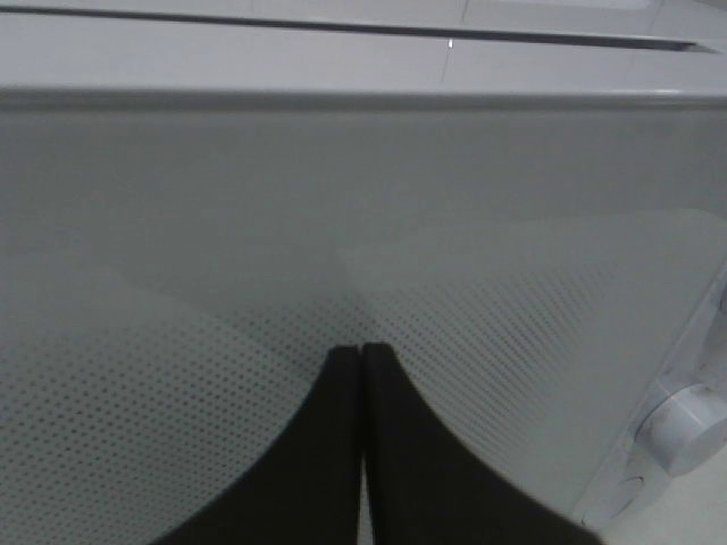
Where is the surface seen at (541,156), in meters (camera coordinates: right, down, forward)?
(0.038, -0.020, 0.120)

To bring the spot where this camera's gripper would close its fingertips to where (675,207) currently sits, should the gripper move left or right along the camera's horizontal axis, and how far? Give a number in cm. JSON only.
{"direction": "right", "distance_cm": 8.1}

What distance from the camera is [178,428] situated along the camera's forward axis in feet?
0.387

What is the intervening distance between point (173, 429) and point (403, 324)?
0.054m

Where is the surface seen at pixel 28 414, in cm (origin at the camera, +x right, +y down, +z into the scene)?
(-6.1, 3.0, 10.3)

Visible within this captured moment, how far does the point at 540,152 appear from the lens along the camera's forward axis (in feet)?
0.393

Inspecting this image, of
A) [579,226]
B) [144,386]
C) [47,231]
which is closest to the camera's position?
[47,231]

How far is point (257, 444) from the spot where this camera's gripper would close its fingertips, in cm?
2.9

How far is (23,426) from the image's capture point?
104mm

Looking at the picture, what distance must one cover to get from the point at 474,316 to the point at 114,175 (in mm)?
88

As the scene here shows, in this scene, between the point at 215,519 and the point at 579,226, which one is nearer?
the point at 215,519

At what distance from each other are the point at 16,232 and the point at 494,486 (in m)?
0.078

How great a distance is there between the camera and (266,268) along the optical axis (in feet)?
0.352

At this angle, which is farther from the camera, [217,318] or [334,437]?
[217,318]

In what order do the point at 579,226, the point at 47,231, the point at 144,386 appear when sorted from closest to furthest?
1. the point at 47,231
2. the point at 144,386
3. the point at 579,226

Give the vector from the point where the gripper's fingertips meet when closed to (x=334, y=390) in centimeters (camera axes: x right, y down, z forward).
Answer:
(-0.5, -0.7, -2.5)

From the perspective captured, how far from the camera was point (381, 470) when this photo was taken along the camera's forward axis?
0.076 meters

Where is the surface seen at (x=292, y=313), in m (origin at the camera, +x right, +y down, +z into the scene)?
(-0.014, 0.014, 0.115)

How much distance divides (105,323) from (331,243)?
0.141ft

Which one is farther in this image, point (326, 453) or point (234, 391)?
point (234, 391)

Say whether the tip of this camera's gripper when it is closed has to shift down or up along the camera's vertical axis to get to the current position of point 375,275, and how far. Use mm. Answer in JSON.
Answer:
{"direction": "up", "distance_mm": 26}

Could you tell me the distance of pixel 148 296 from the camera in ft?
0.330

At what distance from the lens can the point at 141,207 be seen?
0.303 feet

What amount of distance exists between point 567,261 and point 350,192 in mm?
66

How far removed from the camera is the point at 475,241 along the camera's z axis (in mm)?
126

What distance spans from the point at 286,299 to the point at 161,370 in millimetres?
27

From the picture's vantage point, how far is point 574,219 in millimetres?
135
